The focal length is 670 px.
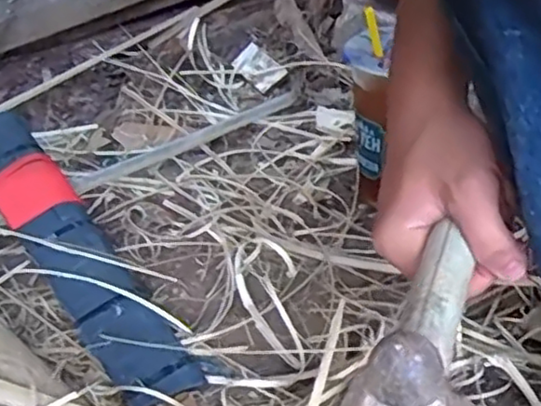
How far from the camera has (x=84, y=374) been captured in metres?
0.470

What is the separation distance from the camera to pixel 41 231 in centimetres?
53.0

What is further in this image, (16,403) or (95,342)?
(95,342)

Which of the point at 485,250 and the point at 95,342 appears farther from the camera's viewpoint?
the point at 95,342

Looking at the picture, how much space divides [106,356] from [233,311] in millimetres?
110

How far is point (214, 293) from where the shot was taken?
0.555 meters

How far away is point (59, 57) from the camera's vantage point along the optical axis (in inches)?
30.13

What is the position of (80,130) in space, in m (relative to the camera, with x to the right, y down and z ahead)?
(-0.209, -0.079, 0.738)

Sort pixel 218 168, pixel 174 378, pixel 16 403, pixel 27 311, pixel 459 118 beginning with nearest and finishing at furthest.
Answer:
pixel 459 118
pixel 16 403
pixel 174 378
pixel 27 311
pixel 218 168

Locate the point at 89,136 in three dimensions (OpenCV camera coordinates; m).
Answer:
(-0.197, -0.073, 0.732)

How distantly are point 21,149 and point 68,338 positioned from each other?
0.549ft

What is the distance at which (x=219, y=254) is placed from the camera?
593 millimetres

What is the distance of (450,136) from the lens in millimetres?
328

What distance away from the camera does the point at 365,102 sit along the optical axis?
0.579 metres

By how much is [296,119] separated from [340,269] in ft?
0.755

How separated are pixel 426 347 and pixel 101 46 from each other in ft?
2.155

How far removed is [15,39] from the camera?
70.8 cm

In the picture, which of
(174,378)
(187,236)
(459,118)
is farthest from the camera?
(187,236)

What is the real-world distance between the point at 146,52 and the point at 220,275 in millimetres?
356

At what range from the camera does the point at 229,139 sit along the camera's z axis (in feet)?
2.368

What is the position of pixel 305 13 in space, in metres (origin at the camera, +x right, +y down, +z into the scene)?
(0.044, -0.235, 0.831)

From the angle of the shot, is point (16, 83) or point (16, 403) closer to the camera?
point (16, 403)

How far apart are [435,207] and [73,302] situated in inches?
11.50
